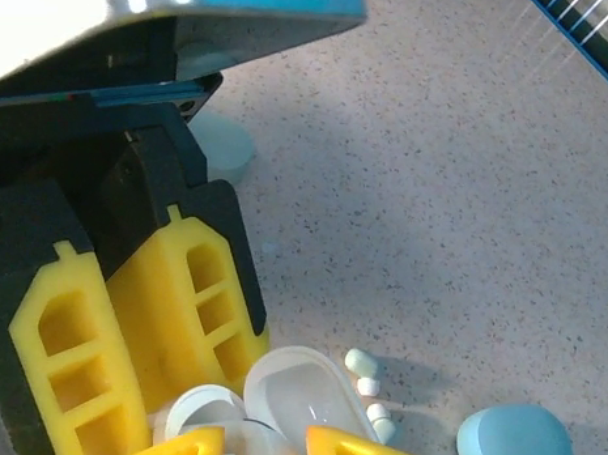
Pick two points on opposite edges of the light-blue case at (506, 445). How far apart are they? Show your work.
Actual size: about 6.2 cm
Opposite edges: (456, 445), (572, 445)
Apparent size = 572 - 456 = 116 px
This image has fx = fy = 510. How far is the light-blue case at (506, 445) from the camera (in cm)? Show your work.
Distance = focal length * actual size / apparent size = 510 * 6.2 / 116 = 27.3 cm
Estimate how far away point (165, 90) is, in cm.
12.1
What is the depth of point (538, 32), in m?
0.504
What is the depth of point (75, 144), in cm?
9.9
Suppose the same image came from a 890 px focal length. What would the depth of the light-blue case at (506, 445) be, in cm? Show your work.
Distance = focal length * actual size / apparent size = 890 * 6.2 / 116 = 47.6 cm
